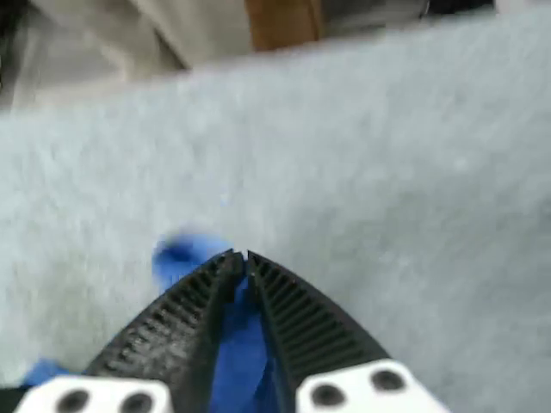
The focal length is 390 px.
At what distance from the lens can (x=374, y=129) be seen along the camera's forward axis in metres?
0.262

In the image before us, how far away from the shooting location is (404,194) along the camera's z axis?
0.247m

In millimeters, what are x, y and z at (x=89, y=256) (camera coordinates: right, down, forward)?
(-150, 47, 328)

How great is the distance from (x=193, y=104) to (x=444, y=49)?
19.3 cm

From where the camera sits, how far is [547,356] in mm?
198

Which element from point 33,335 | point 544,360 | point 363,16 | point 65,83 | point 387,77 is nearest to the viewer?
point 544,360

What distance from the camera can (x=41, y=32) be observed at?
4.677 ft

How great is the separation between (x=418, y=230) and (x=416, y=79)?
10.0 centimetres

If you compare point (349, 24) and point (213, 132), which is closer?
point (213, 132)

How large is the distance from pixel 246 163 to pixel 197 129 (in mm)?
58

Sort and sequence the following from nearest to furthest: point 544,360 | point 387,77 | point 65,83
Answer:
point 544,360 → point 387,77 → point 65,83

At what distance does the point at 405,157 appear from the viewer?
0.825 ft

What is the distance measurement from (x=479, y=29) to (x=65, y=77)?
1343mm

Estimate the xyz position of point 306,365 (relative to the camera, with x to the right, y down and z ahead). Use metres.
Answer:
(0.008, 0.036, 0.087)

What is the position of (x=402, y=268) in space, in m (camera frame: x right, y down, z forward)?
(0.079, 0.041, 0.235)

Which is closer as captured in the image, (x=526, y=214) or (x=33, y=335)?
(x=526, y=214)

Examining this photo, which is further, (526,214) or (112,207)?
(112,207)

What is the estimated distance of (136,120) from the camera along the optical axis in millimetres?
349

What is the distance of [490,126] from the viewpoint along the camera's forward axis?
0.237m

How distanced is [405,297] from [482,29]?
17.7cm

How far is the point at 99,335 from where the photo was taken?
296 mm

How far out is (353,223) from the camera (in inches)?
9.95

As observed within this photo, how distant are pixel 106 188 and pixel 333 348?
0.299 m
